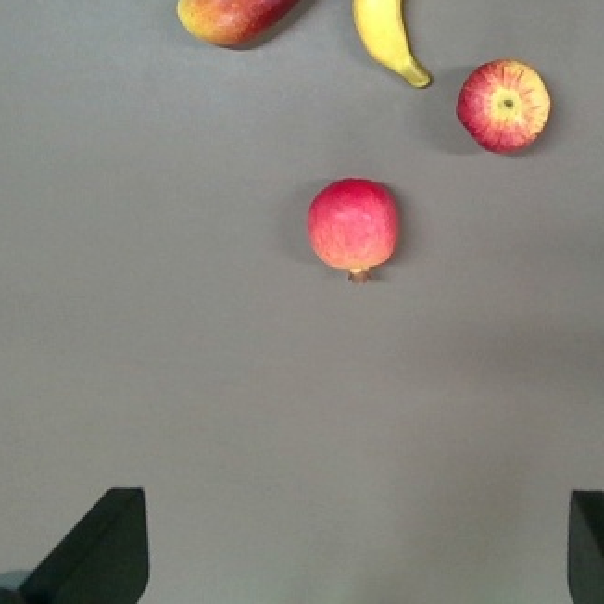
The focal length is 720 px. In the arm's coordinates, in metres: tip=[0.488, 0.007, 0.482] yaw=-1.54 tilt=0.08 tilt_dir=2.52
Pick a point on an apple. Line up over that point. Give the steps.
Apple: at (504, 100)
Going straight down, the gripper lands at: (418, 241)
Gap right in the picture ≈ 0.072 m
Gap up in the picture ≈ 0.119 m
Picture right, in the arm's axes = (cos(yaw), sin(yaw)) = (cos(-1.54), sin(-1.54)) = (0.031, -1.000)
Picture up, in the arm's axes = (-sin(yaw), cos(yaw)) = (1.000, 0.031)
Move = gap right × picture right + gap up × picture up = 0.072 × (0.031, -1.000) + 0.119 × (1.000, 0.031) = (0.121, -0.068) m
Goal = tip + move = (0.488, 0.007) + (0.121, -0.068) = (0.609, -0.061) m
Length of the move = √(0.121² + (-0.068)²) = 0.139 m
Lined up to begin with (within 0.02 m)? 0.139 ≥ 0.02, so no
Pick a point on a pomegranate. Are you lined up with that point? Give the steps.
Pomegranate: at (352, 221)
Going straight down, the gripper lands at: (418, 241)
Gap right in the picture ≈ -0.050 m
Gap up in the picture ≈ 0.027 m
Picture right, in the arm's axes = (cos(yaw), sin(yaw)) = (cos(-1.54), sin(-1.54)) = (0.031, -1.000)
Picture up, in the arm's axes = (-sin(yaw), cos(yaw)) = (1.000, 0.031)
Move = gap right × picture right + gap up × picture up = -0.050 × (0.031, -1.000) + 0.027 × (1.000, 0.031) = (0.025, 0.051) m
Goal = tip + move = (0.488, 0.007) + (0.025, 0.051) = (0.513, 0.058) m
Length of the move = √(0.025² + 0.051²) = 0.057 m
Lined up (within 0.02 m)? 0.057 ≥ 0.02, so no
